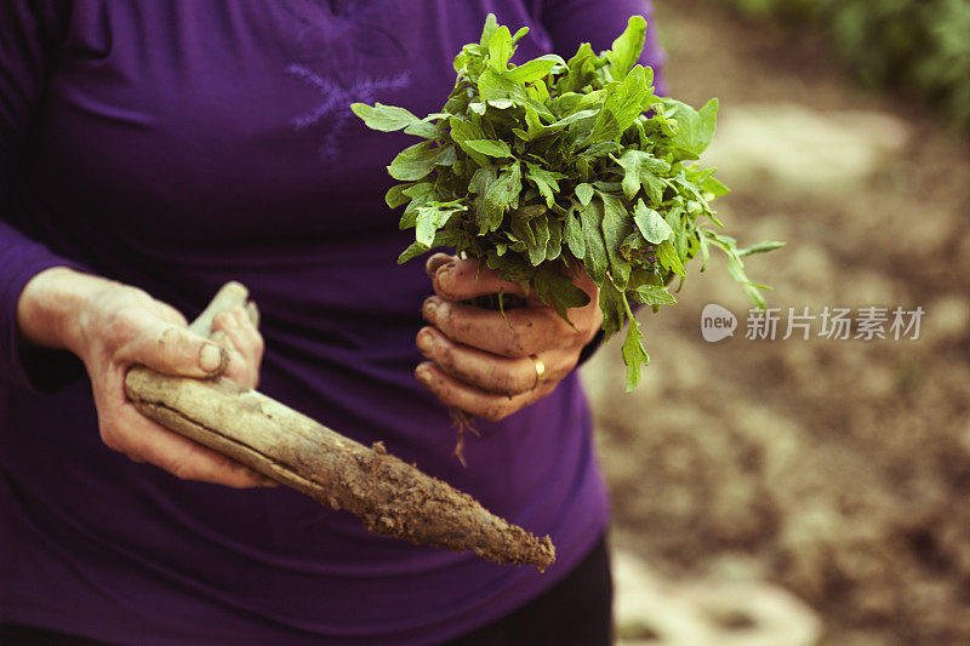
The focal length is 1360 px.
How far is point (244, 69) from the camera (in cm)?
83.0
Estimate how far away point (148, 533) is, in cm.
87.5
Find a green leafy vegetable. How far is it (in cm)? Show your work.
Location: (563, 178)
Edge pixels: (355, 106), (763, 287)
Span in the image = √((763 − 355)² + (287 − 106)²) = 446 px
True span ≈ 25.0 cm
Depth = focal length × true span ÷ span in the image = 1360 × 25.0 ÷ 446 = 76.2 cm
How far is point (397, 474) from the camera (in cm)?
80.8
